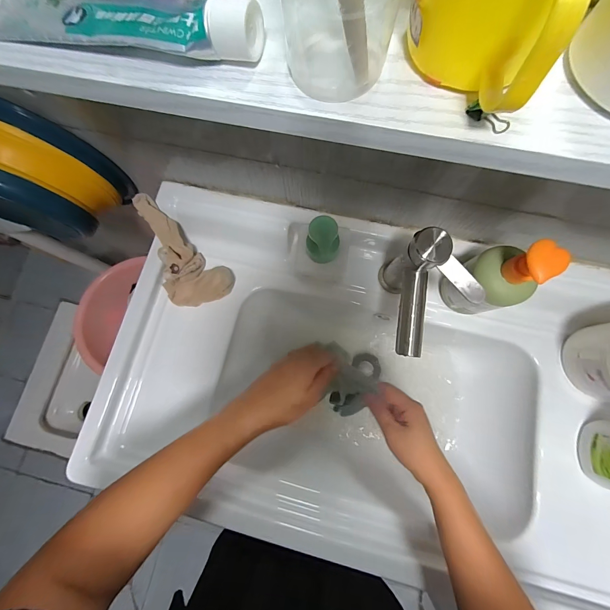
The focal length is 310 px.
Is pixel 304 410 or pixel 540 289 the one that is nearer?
pixel 304 410

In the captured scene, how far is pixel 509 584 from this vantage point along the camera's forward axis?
30.9 centimetres

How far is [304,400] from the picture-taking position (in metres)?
0.337

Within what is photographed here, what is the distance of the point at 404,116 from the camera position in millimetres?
151

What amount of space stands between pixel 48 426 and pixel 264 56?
1.676 m

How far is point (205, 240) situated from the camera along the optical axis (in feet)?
1.669

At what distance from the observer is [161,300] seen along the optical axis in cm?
49.9

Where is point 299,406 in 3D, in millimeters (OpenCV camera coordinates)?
(-6, 107, 334)

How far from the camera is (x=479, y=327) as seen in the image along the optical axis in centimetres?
53.9

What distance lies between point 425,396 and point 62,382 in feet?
4.865

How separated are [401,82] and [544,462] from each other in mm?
534

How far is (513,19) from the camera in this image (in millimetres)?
111

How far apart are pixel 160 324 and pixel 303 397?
29.2 centimetres

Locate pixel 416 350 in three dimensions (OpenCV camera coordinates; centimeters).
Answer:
(13.1, 5.2, 36.6)

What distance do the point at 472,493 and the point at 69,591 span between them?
0.513 m

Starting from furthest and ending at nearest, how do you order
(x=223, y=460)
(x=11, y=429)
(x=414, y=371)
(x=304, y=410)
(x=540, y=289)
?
(x=11, y=429), (x=414, y=371), (x=540, y=289), (x=304, y=410), (x=223, y=460)

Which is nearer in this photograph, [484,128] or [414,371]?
[484,128]

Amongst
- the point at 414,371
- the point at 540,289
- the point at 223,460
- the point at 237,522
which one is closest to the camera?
the point at 223,460

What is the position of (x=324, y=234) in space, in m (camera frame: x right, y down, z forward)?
(0.023, -0.085, 0.360)

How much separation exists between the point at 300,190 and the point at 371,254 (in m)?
0.150

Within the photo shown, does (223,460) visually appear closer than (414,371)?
Yes

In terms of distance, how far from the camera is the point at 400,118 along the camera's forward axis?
5.96 inches

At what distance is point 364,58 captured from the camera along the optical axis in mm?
143
